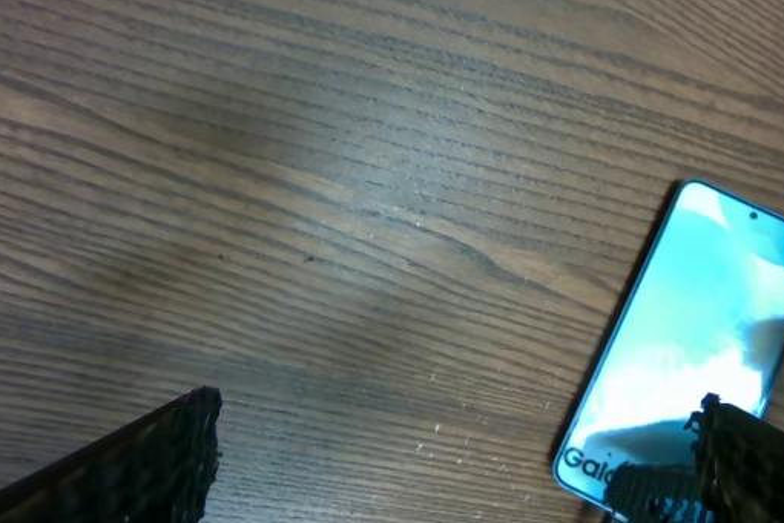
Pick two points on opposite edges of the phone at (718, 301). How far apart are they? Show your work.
Real span ≈ 14.1 cm
Edges: (647, 462), (761, 207)
Apparent span = √((761 - 647)² + (462 - 207)²) = 279 px
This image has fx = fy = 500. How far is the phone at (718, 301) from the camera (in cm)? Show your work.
Depth = focal length × real span / apparent span = 500 × 14.1 / 279 = 25.3 cm
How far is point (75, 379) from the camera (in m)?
0.17
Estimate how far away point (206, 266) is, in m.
0.18
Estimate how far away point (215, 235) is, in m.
0.18
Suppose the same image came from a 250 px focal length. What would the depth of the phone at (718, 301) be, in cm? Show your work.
Depth = focal length × real span / apparent span = 250 × 14.1 / 279 = 12.6 cm
